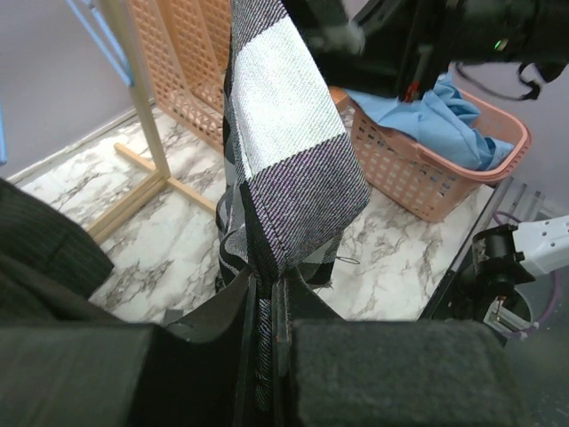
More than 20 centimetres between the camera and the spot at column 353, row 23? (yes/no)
yes

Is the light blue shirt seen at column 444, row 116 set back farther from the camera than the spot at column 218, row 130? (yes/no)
no

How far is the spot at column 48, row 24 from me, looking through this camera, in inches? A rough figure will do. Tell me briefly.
In camera coordinates, the spot at column 48, row 24 has a depth of 23 inches.

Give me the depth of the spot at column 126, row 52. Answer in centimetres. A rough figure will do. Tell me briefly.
The camera is separated from the spot at column 126, row 52 by 45 centimetres.

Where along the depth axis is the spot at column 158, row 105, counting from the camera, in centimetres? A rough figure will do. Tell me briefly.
Measured from the camera, the spot at column 158, row 105 is 79 centimetres away.

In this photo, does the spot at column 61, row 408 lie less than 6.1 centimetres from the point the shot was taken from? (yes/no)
yes

